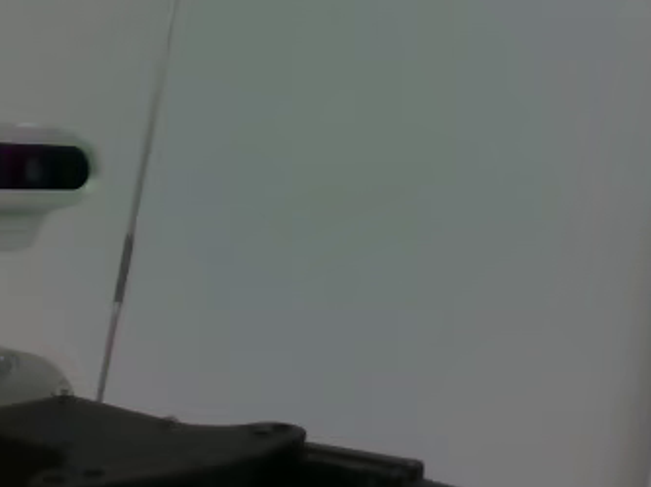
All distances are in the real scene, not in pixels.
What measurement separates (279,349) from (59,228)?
0.156 m

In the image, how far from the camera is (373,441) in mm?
767

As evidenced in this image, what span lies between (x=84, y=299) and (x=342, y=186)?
0.172m

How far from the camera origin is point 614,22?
746 mm

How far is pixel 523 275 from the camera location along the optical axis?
0.767 metres

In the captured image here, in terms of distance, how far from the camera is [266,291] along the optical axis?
739mm

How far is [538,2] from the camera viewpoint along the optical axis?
735mm

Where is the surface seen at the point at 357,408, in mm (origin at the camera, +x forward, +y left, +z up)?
(762, -20, -104)

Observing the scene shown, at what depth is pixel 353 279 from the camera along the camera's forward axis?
0.748 m

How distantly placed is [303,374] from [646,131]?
0.270m

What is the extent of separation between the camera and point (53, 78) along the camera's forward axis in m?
0.694

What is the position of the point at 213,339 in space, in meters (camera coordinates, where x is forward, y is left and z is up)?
(0.736, 0.069, -0.060)

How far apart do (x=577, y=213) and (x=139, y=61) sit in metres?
0.296

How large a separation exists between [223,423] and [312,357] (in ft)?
0.226

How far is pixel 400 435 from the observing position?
2.526ft

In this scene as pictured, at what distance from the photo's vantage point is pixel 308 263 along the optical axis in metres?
0.741

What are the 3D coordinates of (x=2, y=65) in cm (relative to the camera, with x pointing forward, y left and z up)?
(68.8, 19.0, 10.5)

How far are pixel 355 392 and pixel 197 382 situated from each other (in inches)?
3.97
